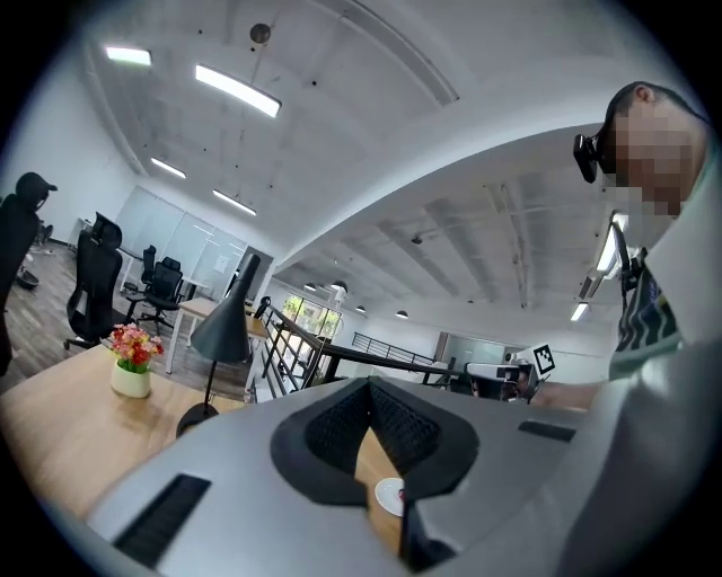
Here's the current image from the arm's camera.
Distance of the spot at pixel (267, 196) from the lens? -> 4.11 meters
How far is the spot at pixel (325, 159) to the spot at pixel (445, 243)? -> 3.07 meters
Report the point-to-point distance between the spot at pixel (487, 204) and the spot at pixel (267, 196). -> 5.26 meters
